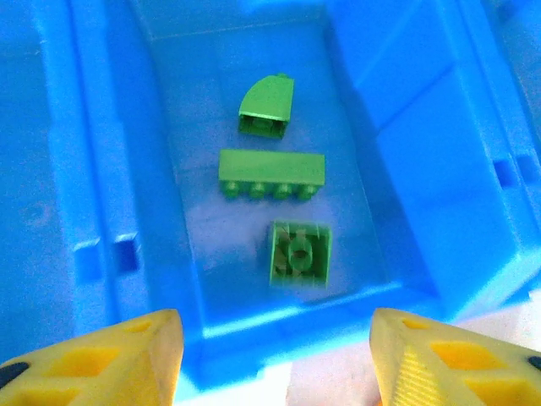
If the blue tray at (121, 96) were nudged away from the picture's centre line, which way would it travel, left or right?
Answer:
Left
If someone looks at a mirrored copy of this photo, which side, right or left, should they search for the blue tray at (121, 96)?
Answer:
Right
